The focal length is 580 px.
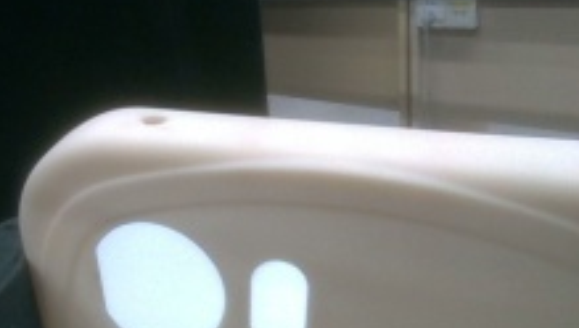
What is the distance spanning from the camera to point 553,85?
1560 mm

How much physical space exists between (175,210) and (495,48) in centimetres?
166.4

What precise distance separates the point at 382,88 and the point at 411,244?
1.82m

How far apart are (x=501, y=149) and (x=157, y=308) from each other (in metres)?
0.05

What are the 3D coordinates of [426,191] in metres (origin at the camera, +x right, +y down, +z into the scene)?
(0.016, 0.003, 0.066)

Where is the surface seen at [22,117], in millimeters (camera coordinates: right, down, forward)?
(-571, -99, 1198)

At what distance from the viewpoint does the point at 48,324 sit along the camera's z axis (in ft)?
0.27

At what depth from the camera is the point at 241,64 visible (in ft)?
4.85

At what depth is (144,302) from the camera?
0.252 ft

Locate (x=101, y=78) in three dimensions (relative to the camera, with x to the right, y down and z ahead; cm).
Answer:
(-46.0, -20.9, 139.1)

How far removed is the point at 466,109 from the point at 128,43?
97.7 centimetres

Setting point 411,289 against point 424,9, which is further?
point 424,9

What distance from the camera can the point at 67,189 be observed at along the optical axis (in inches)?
2.90

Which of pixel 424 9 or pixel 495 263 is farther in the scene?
pixel 424 9

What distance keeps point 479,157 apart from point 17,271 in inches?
2.44

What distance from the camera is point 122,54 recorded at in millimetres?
1444

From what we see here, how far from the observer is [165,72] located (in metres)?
1.52

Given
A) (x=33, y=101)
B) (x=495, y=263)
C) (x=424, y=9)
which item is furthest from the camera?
(x=424, y=9)

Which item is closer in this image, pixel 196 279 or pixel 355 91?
pixel 196 279

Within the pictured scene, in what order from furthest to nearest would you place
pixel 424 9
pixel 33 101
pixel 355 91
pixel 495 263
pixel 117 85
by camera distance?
pixel 355 91 → pixel 424 9 → pixel 117 85 → pixel 33 101 → pixel 495 263

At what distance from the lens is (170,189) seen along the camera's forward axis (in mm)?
71

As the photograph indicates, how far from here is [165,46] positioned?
4.902ft

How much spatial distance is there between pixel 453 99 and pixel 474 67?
0.11m
